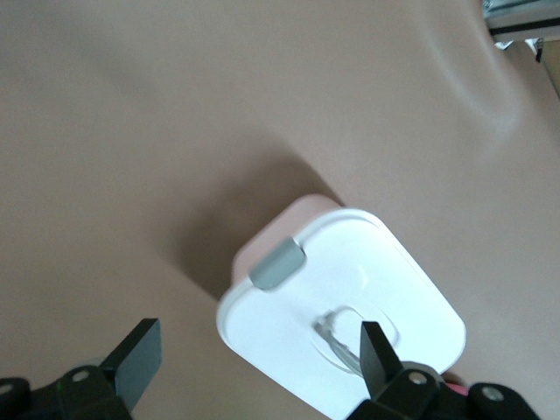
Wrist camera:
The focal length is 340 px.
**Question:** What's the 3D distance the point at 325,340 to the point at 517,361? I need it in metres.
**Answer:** 0.540 metres

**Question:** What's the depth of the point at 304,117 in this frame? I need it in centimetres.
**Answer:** 46.1 centimetres

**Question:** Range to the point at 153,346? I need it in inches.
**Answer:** 5.7 inches

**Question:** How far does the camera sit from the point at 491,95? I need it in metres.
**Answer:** 0.496 metres

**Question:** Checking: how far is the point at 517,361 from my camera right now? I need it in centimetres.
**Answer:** 70.8 centimetres

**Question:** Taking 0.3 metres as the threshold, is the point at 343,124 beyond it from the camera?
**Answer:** yes

